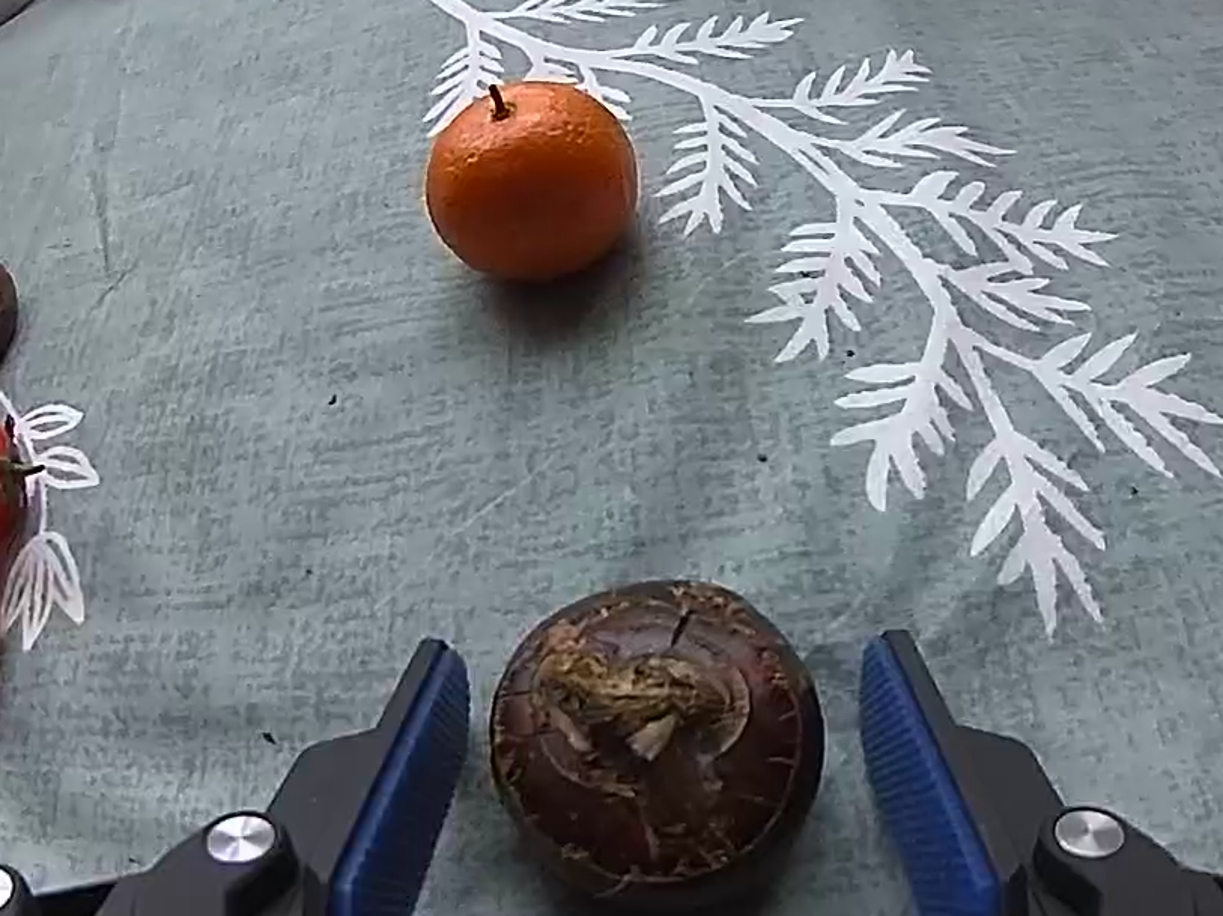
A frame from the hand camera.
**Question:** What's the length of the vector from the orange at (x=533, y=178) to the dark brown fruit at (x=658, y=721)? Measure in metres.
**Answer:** 0.098 metres.

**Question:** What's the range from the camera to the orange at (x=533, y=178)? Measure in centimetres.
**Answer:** 15.8 centimetres.

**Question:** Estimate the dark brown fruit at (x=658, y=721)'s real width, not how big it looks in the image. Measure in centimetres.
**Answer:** 3.9 centimetres.

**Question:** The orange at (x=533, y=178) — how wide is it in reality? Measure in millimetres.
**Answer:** 39 millimetres.

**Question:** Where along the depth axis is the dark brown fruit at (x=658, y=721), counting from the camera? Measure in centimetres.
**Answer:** 10.0 centimetres.

